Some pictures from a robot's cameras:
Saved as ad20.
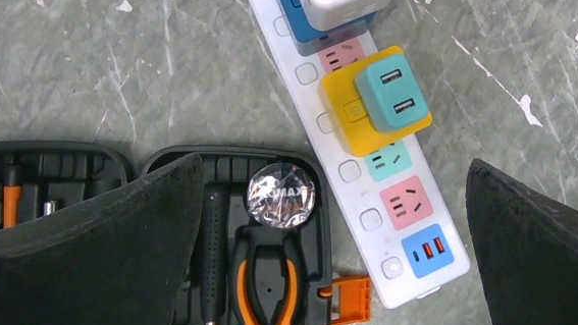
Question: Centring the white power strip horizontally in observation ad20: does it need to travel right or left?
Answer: left

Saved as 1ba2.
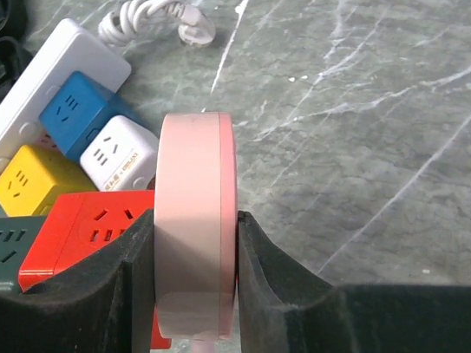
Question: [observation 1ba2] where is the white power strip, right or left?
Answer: left

